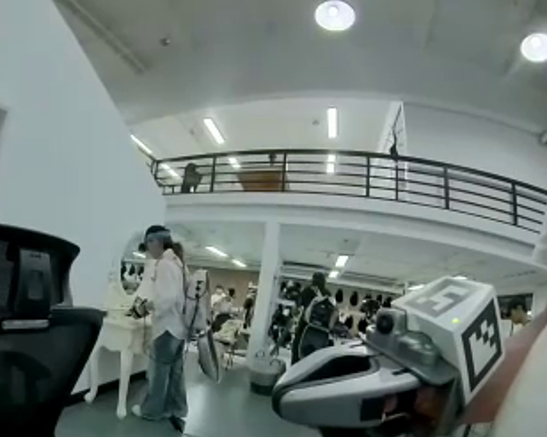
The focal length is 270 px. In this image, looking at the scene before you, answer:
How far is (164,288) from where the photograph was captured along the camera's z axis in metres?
1.638

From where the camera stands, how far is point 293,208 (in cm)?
459.0

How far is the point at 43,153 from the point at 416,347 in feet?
6.411

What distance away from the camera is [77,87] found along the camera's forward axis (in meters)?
1.631

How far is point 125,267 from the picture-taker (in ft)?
7.123

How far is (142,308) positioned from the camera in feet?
5.617

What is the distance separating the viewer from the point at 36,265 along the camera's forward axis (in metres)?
0.321

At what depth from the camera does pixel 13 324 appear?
0.882 feet

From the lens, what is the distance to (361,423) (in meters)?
0.160

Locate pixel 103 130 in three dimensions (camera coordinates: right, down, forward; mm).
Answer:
(-1278, -802, 1934)

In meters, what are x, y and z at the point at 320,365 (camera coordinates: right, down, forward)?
(0.046, 0.117, 0.209)

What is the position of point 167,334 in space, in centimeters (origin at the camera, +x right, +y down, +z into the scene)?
(-69.9, 78.9, 162.3)

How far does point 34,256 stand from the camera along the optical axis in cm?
32.5
